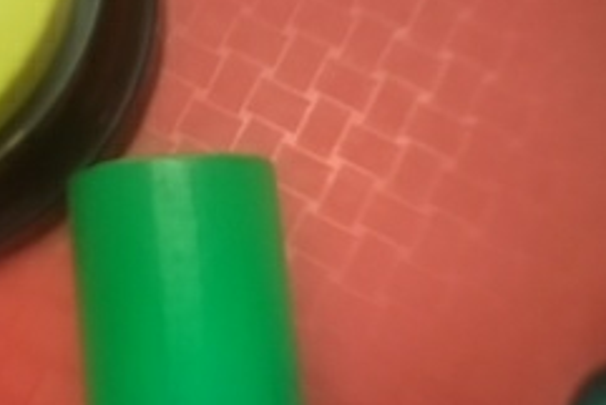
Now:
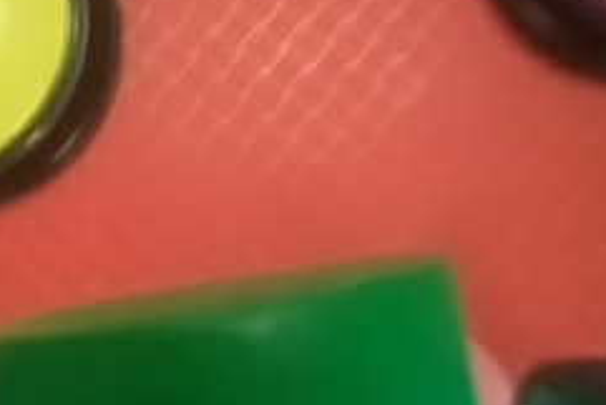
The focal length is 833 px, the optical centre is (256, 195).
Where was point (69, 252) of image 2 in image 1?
hidden
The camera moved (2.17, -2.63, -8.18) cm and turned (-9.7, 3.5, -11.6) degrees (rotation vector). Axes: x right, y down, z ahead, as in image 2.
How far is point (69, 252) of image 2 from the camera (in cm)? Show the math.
Same point in image 1: hidden, so can't triangulate
Depth: about 21.3 cm
